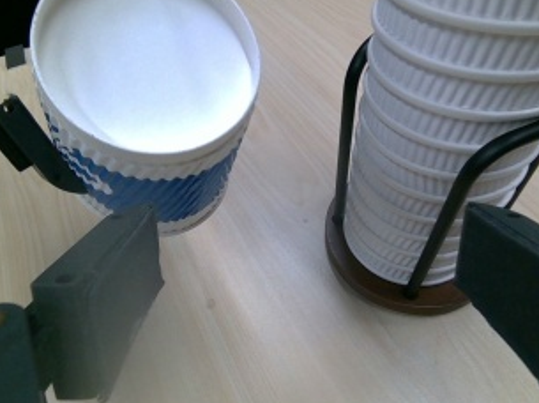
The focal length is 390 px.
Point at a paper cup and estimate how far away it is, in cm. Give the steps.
Position in the image: (147, 55)
Endpoints: (45, 111), (251, 111)
Apparent span = 251 - 45 = 206 px
Actual span ≈ 5.5 cm
Distance = focal length × actual span / apparent span = 390 × 5.5 / 206 = 10.4 cm
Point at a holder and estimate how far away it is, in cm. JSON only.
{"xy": [412, 299], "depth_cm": 21.6}
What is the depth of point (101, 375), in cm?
6.8
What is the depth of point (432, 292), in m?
0.217
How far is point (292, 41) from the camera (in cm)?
42.0
